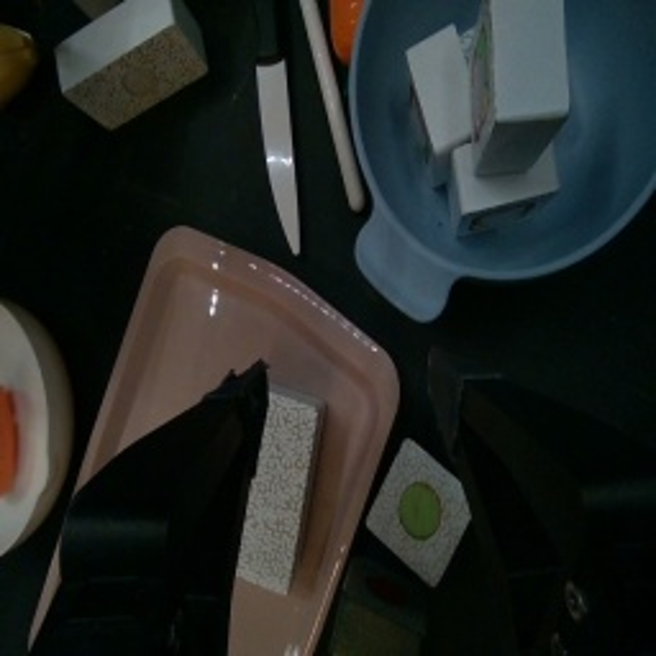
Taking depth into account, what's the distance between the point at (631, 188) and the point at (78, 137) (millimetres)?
336mm.
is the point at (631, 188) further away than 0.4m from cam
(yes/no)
No.
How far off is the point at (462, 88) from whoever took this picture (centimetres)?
16.9cm.
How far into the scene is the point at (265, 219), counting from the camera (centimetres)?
24.6cm.
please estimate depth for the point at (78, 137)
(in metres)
0.291m.
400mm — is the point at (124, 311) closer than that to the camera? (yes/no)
Yes.
